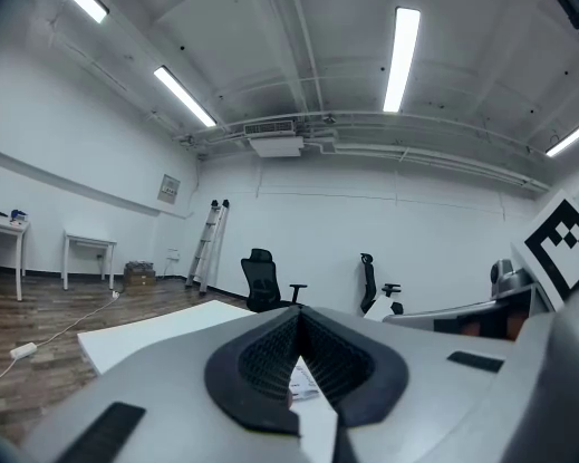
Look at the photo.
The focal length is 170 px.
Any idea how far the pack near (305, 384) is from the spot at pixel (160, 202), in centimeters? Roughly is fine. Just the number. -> 374
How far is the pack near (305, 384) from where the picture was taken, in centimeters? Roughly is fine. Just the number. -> 28
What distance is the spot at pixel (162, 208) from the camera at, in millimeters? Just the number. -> 2915
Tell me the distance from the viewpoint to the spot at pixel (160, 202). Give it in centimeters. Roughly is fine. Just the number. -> 285
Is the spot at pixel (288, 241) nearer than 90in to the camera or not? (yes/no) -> No
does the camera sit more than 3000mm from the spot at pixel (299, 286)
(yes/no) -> No
